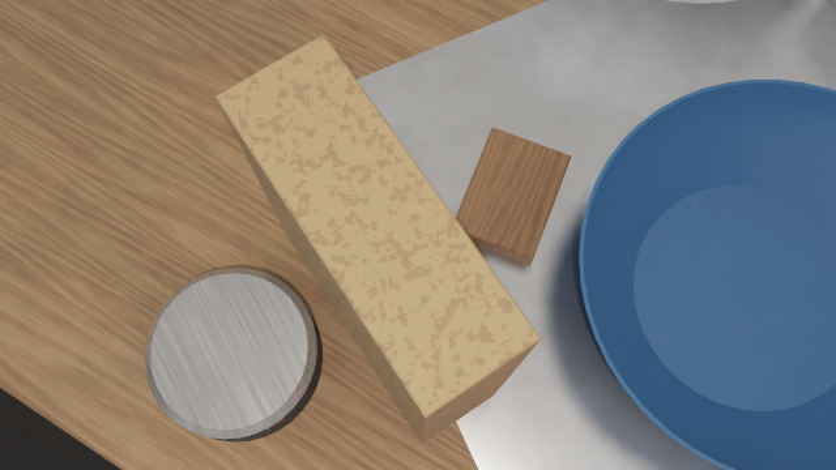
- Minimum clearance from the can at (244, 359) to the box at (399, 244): 12 millimeters
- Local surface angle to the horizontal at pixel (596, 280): 56°
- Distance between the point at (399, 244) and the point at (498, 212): 180 millimeters
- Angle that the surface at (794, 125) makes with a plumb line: 35°
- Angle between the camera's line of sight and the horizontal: 73°
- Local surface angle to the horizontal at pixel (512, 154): 0°
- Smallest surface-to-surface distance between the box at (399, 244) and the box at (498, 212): 30 millimeters
